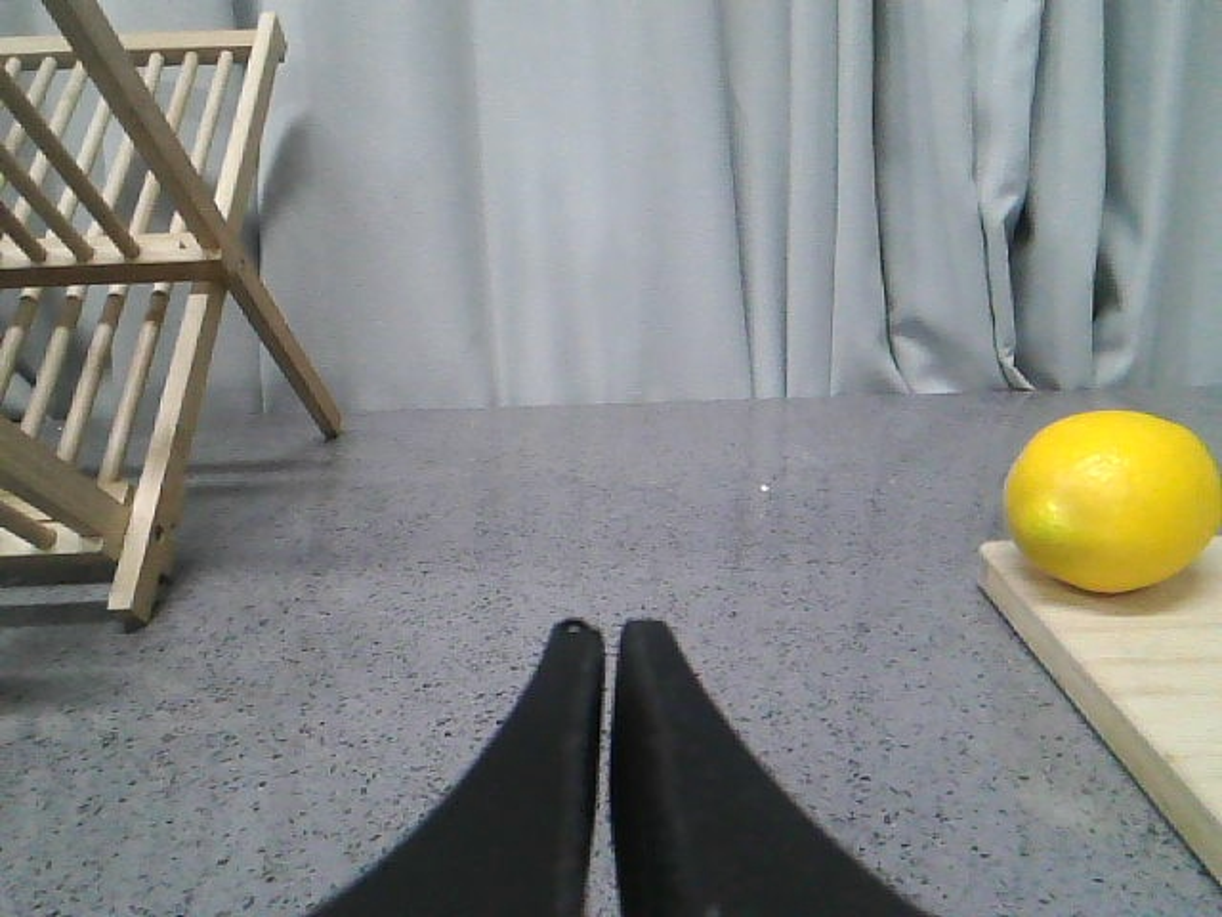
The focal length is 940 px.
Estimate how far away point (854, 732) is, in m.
0.303
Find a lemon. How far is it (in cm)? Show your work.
Pixel: (1114, 491)
Edge pixels: (1113, 411), (1113, 593)
Size in pixels = 593 - 411 = 182 px
Actual size ≈ 6.5 cm
Distance = focal length × actual size / size in pixels = 940 × 6.5 / 182 = 33.6 cm
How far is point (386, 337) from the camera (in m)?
0.704
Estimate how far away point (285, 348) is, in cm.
55.3
